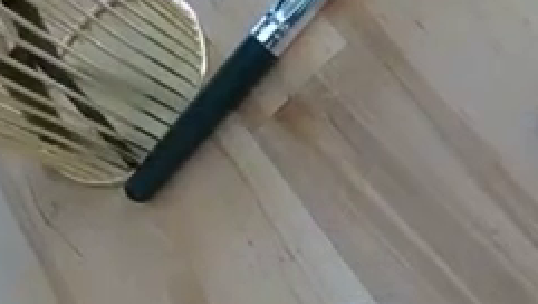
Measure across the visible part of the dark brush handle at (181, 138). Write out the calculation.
Physical size: about 6.9 cm
Endpoints: (130, 197), (265, 45)
Size in the image = sqrt((265 - 130)^2 + (197 - 45)^2) = 203 px
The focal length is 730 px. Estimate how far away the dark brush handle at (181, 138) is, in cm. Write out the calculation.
Distance from the camera = focal length * physical size / size in the image = 730 * 6.9 / 203 = 24.8 cm
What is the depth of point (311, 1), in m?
0.238
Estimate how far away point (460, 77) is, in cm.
21.6
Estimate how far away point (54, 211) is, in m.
0.274
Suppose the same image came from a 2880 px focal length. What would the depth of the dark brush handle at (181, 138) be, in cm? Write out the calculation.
Distance from the camera = focal length * physical size / size in the image = 2880 * 6.9 / 203 = 97.9 cm
